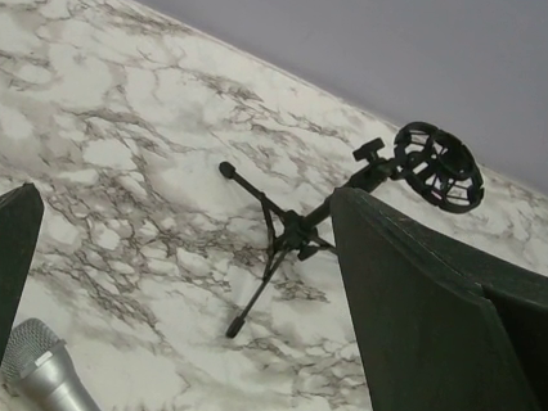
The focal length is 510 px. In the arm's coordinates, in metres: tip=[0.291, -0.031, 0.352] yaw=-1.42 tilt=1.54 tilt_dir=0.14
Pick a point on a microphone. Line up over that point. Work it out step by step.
Microphone: at (36, 364)
Going straight down, the gripper lands at: (26, 392)
Offset right in the image ~ 0.003 m
Offset up in the image ~ 0.017 m
Image right, in the arm's axes = (cos(yaw), sin(yaw)) = (cos(-1.42), sin(-1.42)) = (0.150, -0.989)
Image up, in the arm's axes = (-sin(yaw), cos(yaw)) = (0.989, 0.150)
Move = offset right * image right + offset up * image up = 0.003 * (0.150, -0.989) + 0.017 * (0.989, 0.150) = (0.017, 0.000) m
Goal = tip + move = (0.291, -0.031) + (0.017, 0.000) = (0.308, -0.031) m
Distance to move = sqrt(0.017**2 + 0.000**2) = 0.017 m
Already lined up (within 0.02 m)? 0.017 < 0.02, so yes
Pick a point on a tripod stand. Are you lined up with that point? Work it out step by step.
Tripod stand: at (431, 158)
Going straight down, the gripper lands at: (26, 392)
Offset right in the image ~ 0.300 m
Offset up in the image ~ 0.195 m
Image right, in the arm's axes = (cos(yaw), sin(yaw)) = (cos(-1.42), sin(-1.42)) = (0.150, -0.989)
Image up, in the arm's axes = (-sin(yaw), cos(yaw)) = (0.989, 0.150)
Move = offset right * image right + offset up * image up = 0.300 * (0.150, -0.989) + 0.195 * (0.989, 0.150) = (0.238, -0.267) m
Goal = tip + move = (0.291, -0.031) + (0.238, -0.267) = (0.529, -0.298) m
Distance to move = sqrt(0.238**2 + (-0.267)**2) = 0.358 m
Lined up (within 0.02 m)? 0.358 >= 0.02, so no
